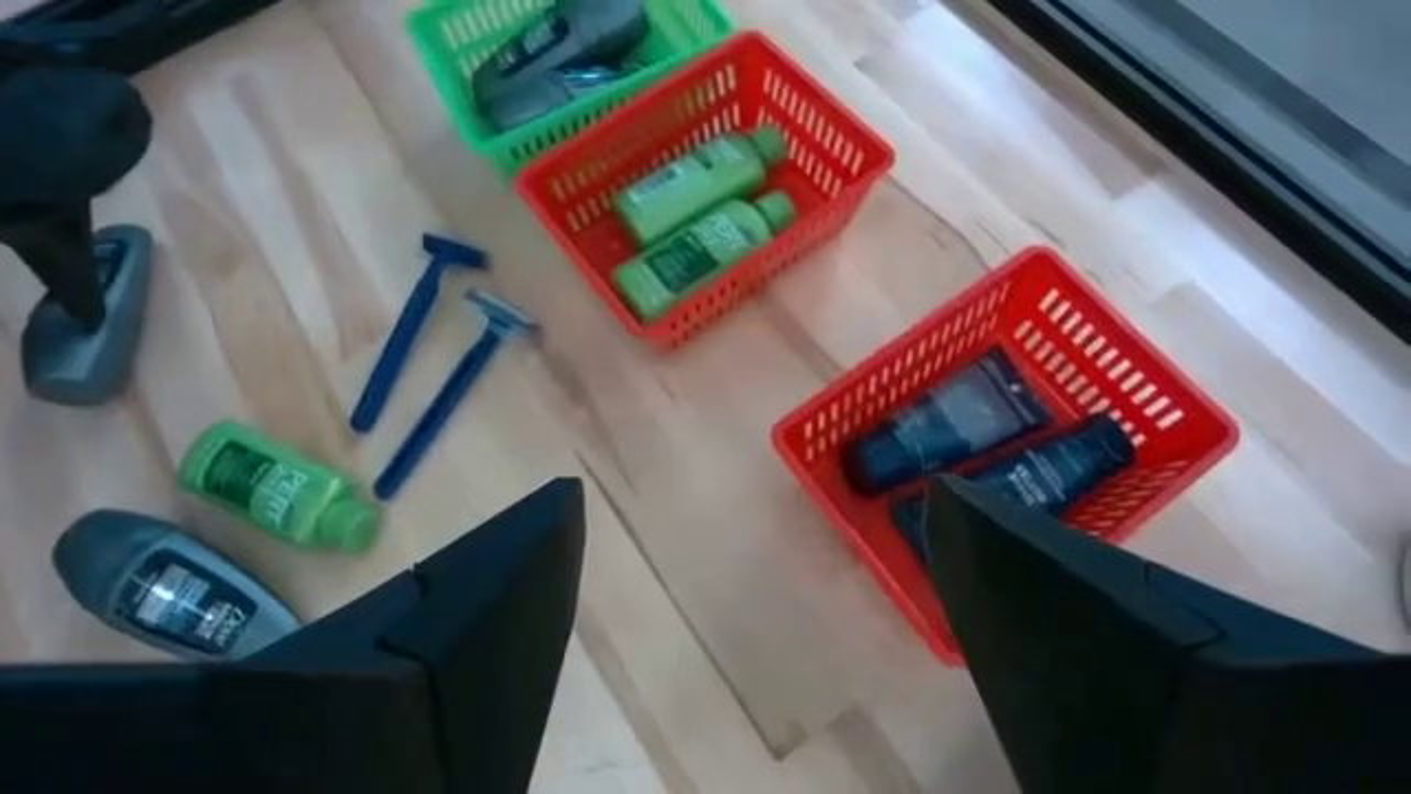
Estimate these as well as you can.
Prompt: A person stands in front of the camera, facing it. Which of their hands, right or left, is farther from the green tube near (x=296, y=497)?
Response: left

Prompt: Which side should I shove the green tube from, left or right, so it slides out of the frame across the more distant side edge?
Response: left

